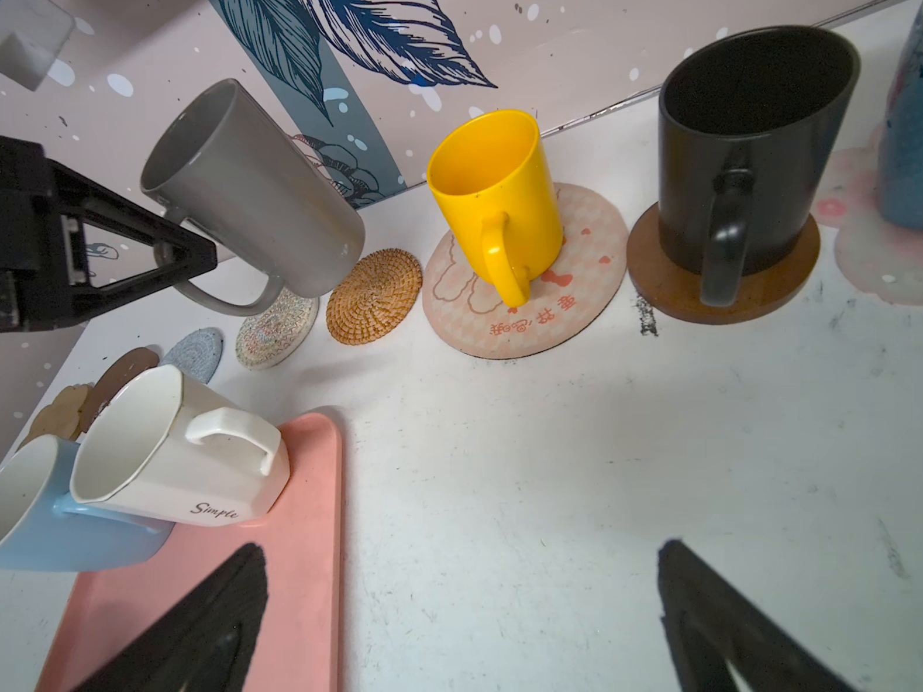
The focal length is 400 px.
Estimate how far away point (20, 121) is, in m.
0.463
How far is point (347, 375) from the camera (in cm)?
35.4
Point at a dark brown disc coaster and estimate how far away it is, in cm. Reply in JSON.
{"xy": [661, 282], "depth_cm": 26.5}
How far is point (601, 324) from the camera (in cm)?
27.9
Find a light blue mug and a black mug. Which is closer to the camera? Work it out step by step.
Light blue mug: pixel (41, 524), depth ≈ 25.9 cm
Black mug: pixel (752, 141), depth ≈ 17.5 cm
Depths: 17.5 < 25.9
Answer: black mug
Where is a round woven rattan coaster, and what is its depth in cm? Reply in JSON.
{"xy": [374, 294], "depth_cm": 38.6}
